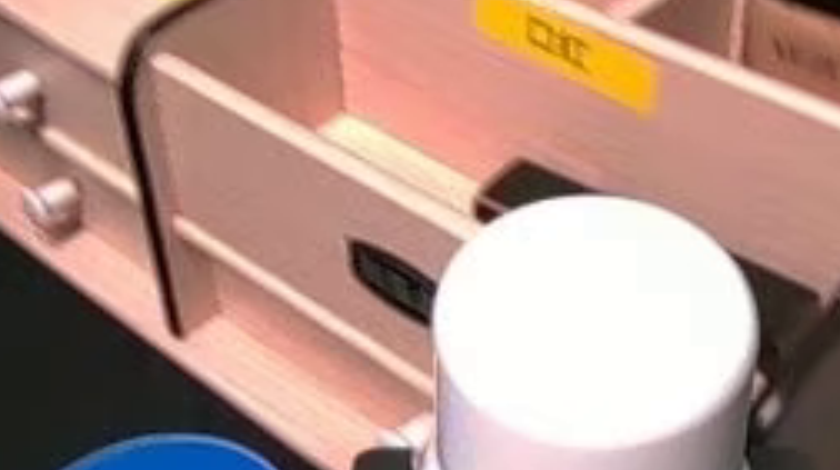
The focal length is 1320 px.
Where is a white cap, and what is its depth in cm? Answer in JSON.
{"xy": [591, 315], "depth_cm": 13.3}
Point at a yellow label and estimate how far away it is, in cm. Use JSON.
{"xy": [535, 31], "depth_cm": 29.0}
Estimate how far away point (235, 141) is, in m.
0.284
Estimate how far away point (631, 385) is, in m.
0.126
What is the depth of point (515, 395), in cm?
12.5
